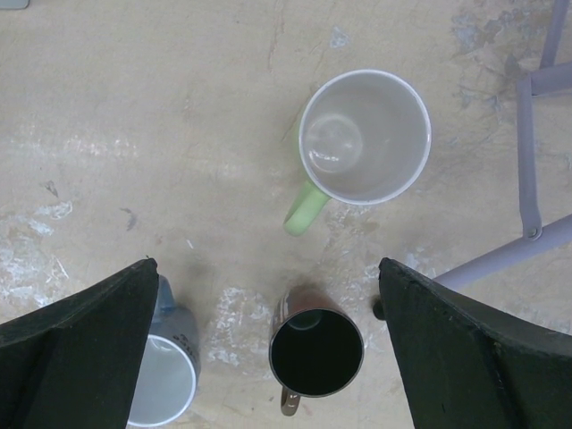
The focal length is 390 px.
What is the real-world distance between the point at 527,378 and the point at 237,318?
30.6 centimetres

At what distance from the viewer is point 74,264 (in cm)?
33.2

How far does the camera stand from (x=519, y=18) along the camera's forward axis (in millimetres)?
338

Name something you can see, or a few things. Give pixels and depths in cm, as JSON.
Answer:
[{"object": "stand", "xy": [564, 231], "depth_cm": 22.3}]

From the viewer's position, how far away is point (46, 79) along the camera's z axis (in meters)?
0.310

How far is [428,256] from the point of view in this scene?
35.9cm

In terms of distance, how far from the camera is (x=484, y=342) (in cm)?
7.8

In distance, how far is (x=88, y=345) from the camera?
0.089m

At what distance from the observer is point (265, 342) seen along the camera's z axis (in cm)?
35.6

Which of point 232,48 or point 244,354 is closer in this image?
point 232,48

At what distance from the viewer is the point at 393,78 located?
23.2cm

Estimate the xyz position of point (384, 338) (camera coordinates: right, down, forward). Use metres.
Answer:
(0.093, 0.116, 0.366)

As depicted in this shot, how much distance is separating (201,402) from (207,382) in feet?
0.069

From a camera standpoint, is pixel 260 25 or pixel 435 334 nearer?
pixel 435 334

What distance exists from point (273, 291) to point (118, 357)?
0.248 meters

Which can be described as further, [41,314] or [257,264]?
[257,264]

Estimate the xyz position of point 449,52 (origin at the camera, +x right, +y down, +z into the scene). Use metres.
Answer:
(0.139, -0.138, 0.336)

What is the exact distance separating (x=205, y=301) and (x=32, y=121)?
0.211 meters
